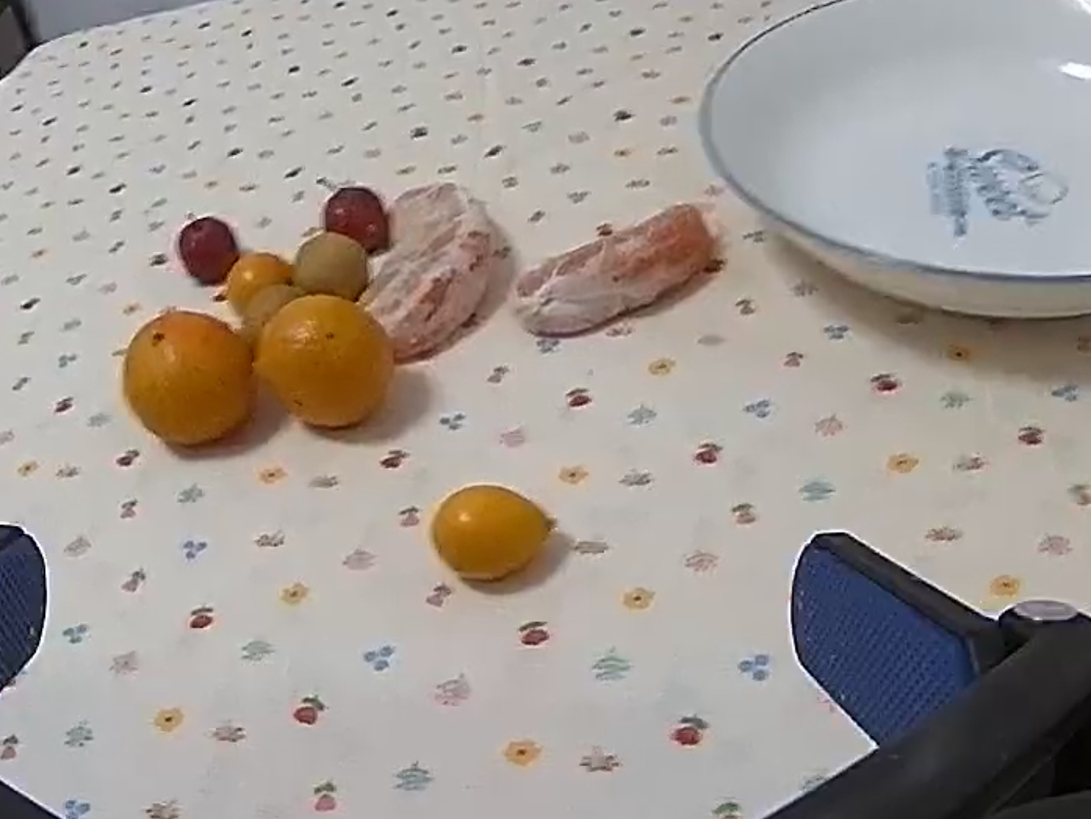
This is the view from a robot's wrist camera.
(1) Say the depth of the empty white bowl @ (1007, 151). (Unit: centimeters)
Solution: 37.6 centimeters
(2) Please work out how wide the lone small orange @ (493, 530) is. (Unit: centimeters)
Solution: 2.7 centimeters
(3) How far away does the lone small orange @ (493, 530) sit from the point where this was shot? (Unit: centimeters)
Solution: 27.6 centimeters
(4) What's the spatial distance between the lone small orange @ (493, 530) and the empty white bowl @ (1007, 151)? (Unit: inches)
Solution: 9.4 inches
